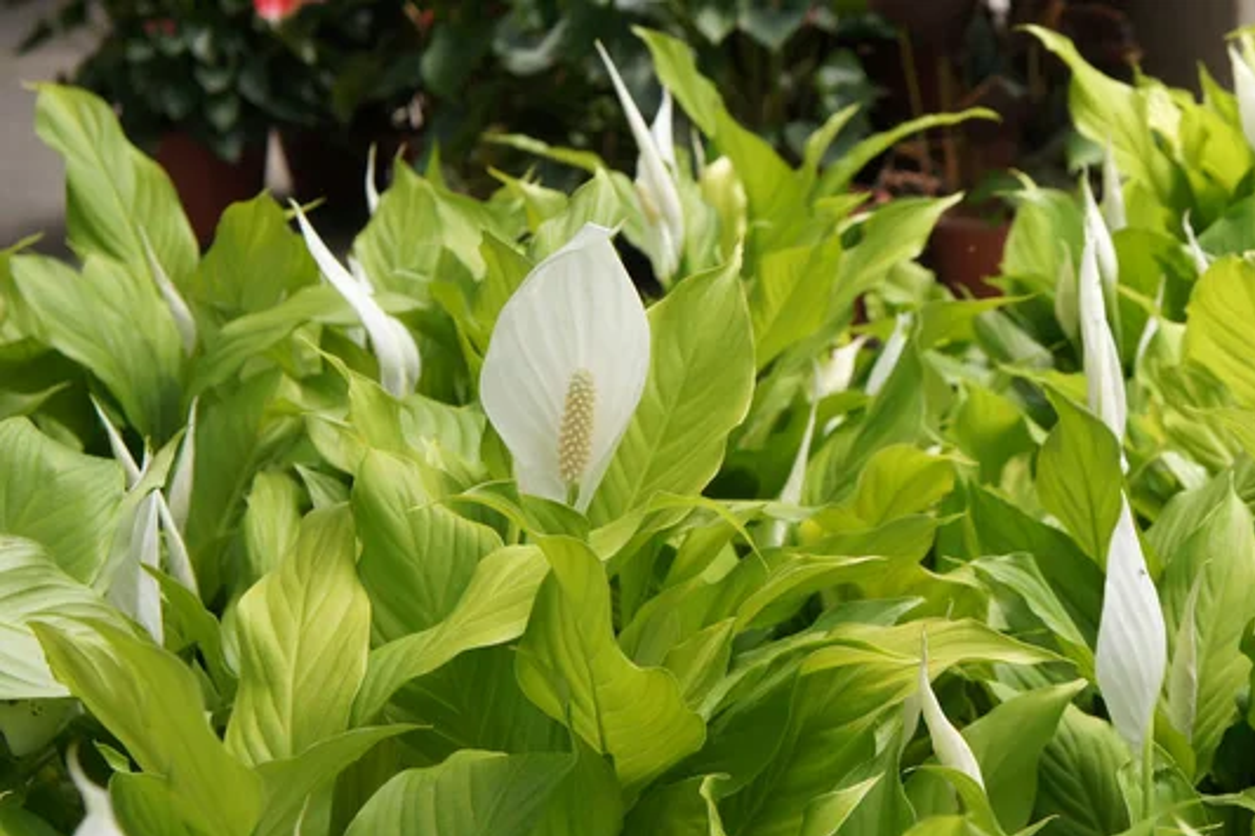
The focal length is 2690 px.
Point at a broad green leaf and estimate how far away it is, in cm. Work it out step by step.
Pixel: (1220, 613)
Edges: (1204, 773), (1230, 493)
Apparent size = sqrt((1230 - 1204)^2 + (773 - 493)^2) = 281 px
True size: about 12.9 cm
Distance = focal length * true size / apparent size = 2690 * 12.9 / 281 = 123.5 cm
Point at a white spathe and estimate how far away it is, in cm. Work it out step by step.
Pixel: (568, 368)
Edges: (547, 495), (592, 224)
Apparent size = sqrt((592 - 547)^2 + (495 - 224)^2) = 275 px
True size: about 11.3 cm
Distance = focal length * true size / apparent size = 2690 * 11.3 / 275 = 110.5 cm
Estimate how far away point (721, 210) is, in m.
1.725
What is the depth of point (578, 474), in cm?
114.8
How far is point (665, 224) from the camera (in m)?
1.599
